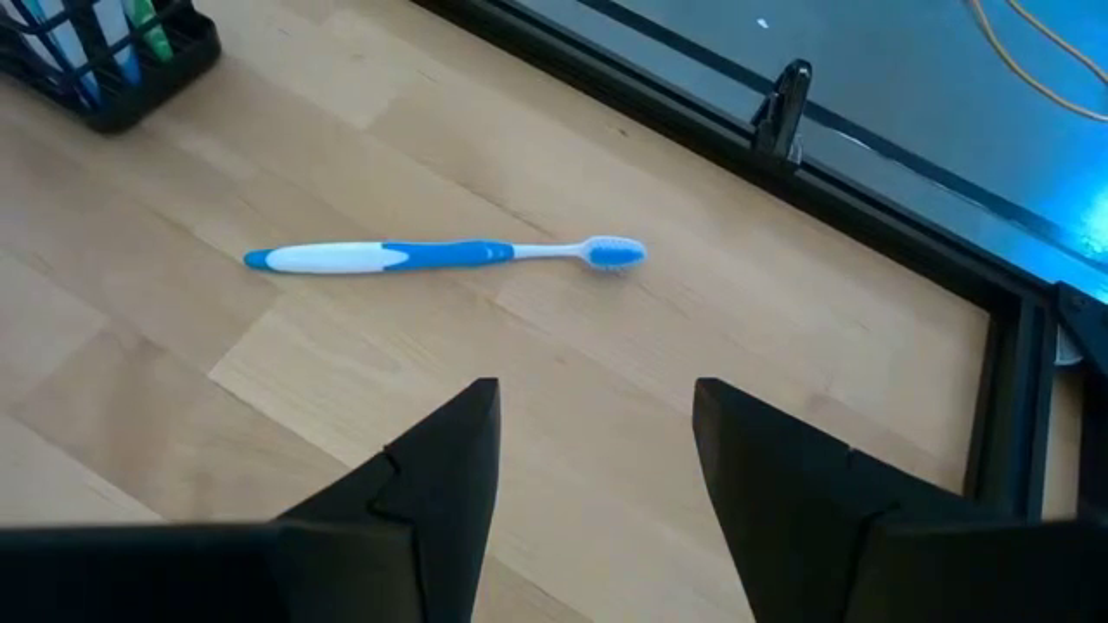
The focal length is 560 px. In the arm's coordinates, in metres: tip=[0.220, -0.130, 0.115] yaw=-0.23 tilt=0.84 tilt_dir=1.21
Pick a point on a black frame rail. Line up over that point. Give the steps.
Black frame rail: pixel (1032, 305)
Spot straight below the gripper: (532, 498)
Offset right in the image ≈ 0.260 m
Offset up in the image ≈ 0.101 m
Image right, in the arm's axes = (cos(yaw), sin(yaw)) = (cos(-0.23), sin(-0.23)) = (0.974, -0.228)
Image up, in the arm's axes = (-sin(yaw), cos(yaw)) = (0.228, 0.974)
Move = offset right * image right + offset up * image up = 0.260 * (0.974, -0.228) + 0.101 * (0.228, 0.974) = (0.276, 0.039) m
Goal = tip + move = (0.220, -0.130) + (0.276, 0.039) = (0.496, -0.091) m
Length of the move = sqrt(0.276^2 + 0.039^2) = 0.279 m
Lined up before moving (within 0.02 m)? 0.279 >= 0.02, so no
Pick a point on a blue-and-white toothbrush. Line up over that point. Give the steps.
Blue-and-white toothbrush: pixel (606, 251)
Spot straight below the gripper: (532, 498)
Offset right in the image ≈ 0.031 m
Offset up in the image ≈ 0.110 m
Image right, in the arm's axes = (cos(yaw), sin(yaw)) = (cos(-0.23), sin(-0.23)) = (0.974, -0.228)
Image up, in the arm's axes = (-sin(yaw), cos(yaw)) = (0.228, 0.974)
Move = offset right * image right + offset up * image up = 0.031 * (0.974, -0.228) + 0.110 * (0.228, 0.974) = (0.055, 0.100) m
Goal = tip + move = (0.220, -0.130) + (0.055, 0.100) = (0.275, -0.030) m
Length of the move = sqrt(0.055^2 + 0.100^2) = 0.114 m
Lined up before moving (within 0.02 m)? 0.114 >= 0.02, so no
